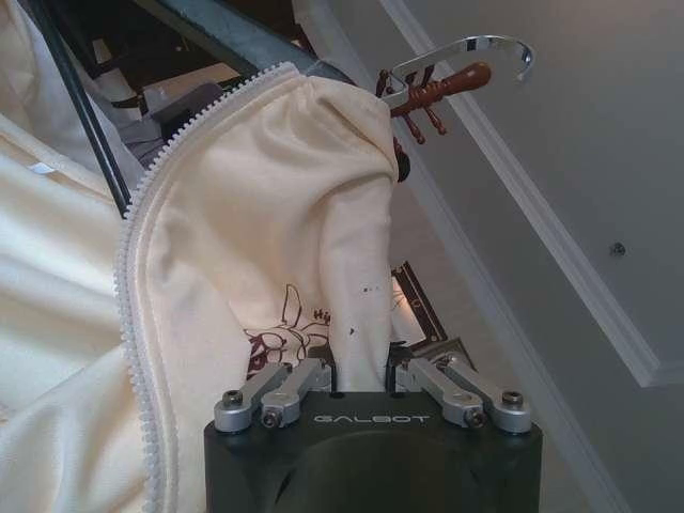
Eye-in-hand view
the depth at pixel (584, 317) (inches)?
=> 105 inches
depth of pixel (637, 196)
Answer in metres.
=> 2.11 metres
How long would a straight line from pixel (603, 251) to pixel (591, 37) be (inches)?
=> 46 inches
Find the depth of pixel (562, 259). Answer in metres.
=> 2.70 metres
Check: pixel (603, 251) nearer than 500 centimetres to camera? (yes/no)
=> Yes
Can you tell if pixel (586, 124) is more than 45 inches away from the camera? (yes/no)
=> Yes
